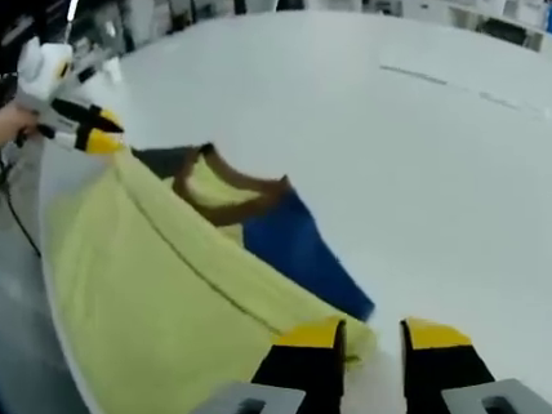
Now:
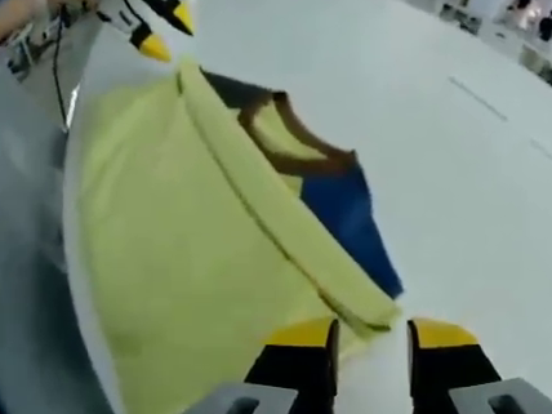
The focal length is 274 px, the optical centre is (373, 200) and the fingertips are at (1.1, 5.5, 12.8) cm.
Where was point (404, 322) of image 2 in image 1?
[389, 331]
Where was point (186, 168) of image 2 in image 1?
[138, 251]
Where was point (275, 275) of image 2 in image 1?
[236, 331]
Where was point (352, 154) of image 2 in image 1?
[284, 179]
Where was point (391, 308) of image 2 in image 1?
[362, 330]
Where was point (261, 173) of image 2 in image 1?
[202, 233]
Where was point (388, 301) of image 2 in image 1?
[357, 324]
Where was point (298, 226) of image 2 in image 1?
[245, 275]
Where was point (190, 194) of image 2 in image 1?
[146, 276]
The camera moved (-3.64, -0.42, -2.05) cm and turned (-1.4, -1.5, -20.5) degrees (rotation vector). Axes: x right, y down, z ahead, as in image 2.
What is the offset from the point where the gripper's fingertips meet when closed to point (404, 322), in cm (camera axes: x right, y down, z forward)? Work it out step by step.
Same point in image 1: (389, 331)
Lens distortion: too large to triangulate
Depth by eye: about 15.8 cm
Right of the camera: about 1.9 cm
Down from the camera: about 7.6 cm
Offset = (right, down, depth) - fingertips = (1.9, 7.6, 15.8) - (1.1, 5.5, 12.8) = (0.8, 2.1, 3.0) cm
Between the fingers? no
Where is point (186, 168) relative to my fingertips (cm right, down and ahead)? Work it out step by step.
Same point in image 1: (138, 251)
Lens distortion: too large to triangulate
Depth by eye: about 18.3 cm
Right of the camera: about -15.1 cm
Down from the camera: about -2.6 cm
Offset = (right, down, depth) - fingertips = (-15.1, -2.6, 18.3) - (1.1, 5.5, 12.8) = (-16.2, -8.1, 5.5) cm
Between the fingers? no
